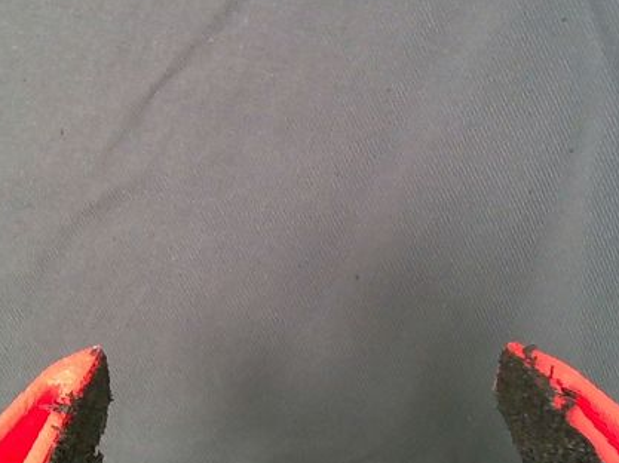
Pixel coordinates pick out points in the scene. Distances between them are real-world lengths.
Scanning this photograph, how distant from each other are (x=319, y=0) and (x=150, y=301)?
0.342 feet

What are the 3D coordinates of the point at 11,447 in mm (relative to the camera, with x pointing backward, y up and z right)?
(-68, -27, -38)

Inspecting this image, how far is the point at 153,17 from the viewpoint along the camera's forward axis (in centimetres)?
16.7

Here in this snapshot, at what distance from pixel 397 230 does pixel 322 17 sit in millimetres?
68

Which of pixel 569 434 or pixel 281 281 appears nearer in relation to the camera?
pixel 569 434

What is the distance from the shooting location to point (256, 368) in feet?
0.587

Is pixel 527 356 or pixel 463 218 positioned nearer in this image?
pixel 527 356

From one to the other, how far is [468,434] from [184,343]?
94mm

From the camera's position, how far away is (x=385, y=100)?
0.174m

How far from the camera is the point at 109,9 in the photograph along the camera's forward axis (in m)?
0.166

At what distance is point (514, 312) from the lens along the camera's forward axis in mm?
183

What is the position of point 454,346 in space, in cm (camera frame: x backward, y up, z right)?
(-18.2, -3.6, 4.5)

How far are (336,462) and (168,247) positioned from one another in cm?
8.7

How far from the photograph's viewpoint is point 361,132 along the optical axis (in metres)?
0.174

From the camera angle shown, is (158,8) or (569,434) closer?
(569,434)

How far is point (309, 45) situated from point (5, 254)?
0.113m

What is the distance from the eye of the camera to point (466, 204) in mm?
179

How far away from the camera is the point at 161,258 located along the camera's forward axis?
173 mm

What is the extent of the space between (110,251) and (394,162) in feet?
0.298

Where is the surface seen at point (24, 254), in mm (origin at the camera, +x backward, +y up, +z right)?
(-170, -7, -89)

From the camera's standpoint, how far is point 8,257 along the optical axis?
17.0 cm
